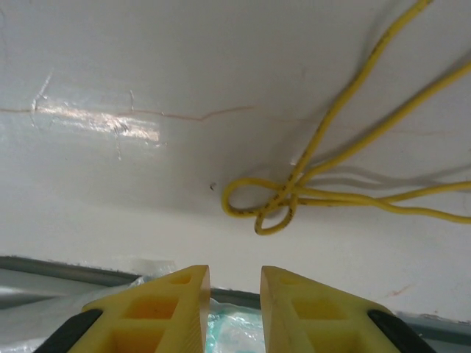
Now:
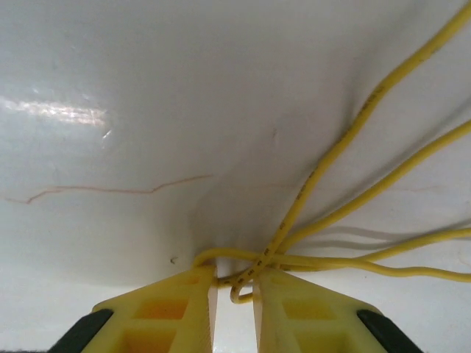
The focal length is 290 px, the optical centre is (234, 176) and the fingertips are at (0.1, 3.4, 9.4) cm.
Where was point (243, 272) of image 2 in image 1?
[263, 206]
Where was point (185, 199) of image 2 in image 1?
[227, 128]
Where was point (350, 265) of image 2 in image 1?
[363, 202]
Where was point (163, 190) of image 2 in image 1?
[211, 118]
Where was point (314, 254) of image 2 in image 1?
[328, 189]
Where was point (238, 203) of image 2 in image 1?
[269, 135]
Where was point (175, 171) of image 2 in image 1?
[222, 102]
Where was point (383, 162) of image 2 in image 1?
[389, 105]
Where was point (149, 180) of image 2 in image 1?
[201, 108]
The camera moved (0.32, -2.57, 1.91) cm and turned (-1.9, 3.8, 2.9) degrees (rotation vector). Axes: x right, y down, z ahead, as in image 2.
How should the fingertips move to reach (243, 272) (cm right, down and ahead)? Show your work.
Same point in image 1: (263, 206)
Lens distortion: small
With the camera's turn undone = (263, 206) rotated by (1.9, -3.8, -2.9) degrees = (245, 195)
Shift in y = 195 - 272 = -77 px
Pixels from centre = 195 - 176 = 19 px
Depth = (focal length * move down - pixels from centre * move ahead) / shift = (290 * (-2.57) - 19 * 1.91) / (-77) = (-745.3 - 36.29) / (-77) = -781.59 / (-77) = 10.2 cm
Right of the camera = (x - centre x) * depth / focal length = (243 - 234) * 10.2 / 290 = 0.3 cm
Down from the camera = (y - centre y) * depth / focal length = (272 - 176) * 10.2 / 290 = 3.4 cm
Offset = (right, down, depth) - fingertips = (0.3, 3.4, 10.2) - (0.1, 3.4, 9.4) = (0.2, 0.0, 0.8) cm
If I closed now, would that point be between the fingertips? maybe
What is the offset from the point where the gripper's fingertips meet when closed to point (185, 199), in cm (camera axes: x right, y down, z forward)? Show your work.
Same point in image 1: (227, 128)
Lens distortion: small
With the camera's turn undone = (227, 128) rotated by (1.9, -3.8, -2.9) degrees = (205, 119)
Shift in y = 119 - 199 = -80 px
Pixels from centre = 119 - 176 = -57 px
Depth = (focal length * move down - pixels from centre * move ahead) / shift = (290 * (-2.57) - (-57) * 1.91) / (-80) = (-745.3 - (-108.87)) / (-80) = -636.43 / (-80) = 8.0 cm
Right of the camera = (x - centre x) * depth / focal length = (185 - 234) * 8.0 / 290 = -1.4 cm
Down from the camera = (y - centre y) * depth / focal length = (199 - 176) * 8.0 / 290 = 0.6 cm
Offset = (right, down, depth) - fingertips = (-1.4, 0.6, 8.0) - (0.1, 3.4, 9.4) = (-1.5, -2.8, -1.4) cm
If I closed now, would that point be between the fingertips? no
